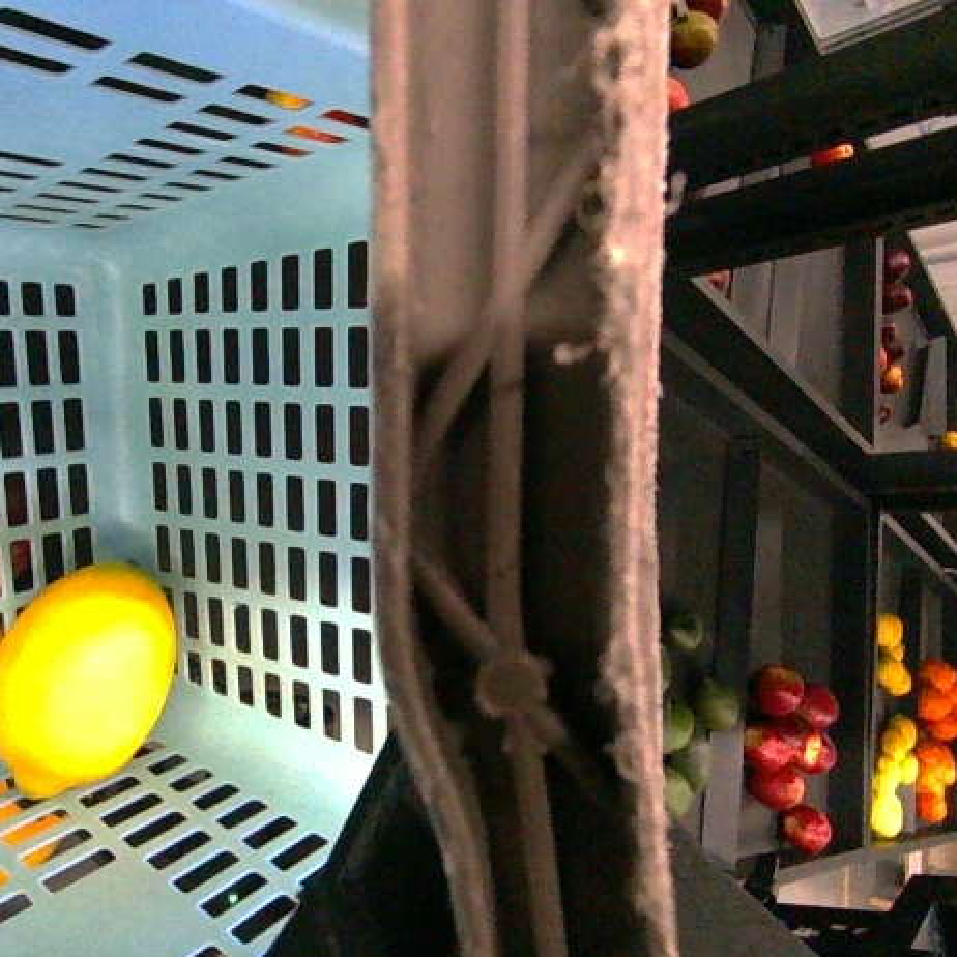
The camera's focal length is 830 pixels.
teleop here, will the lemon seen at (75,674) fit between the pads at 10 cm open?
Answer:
Yes.
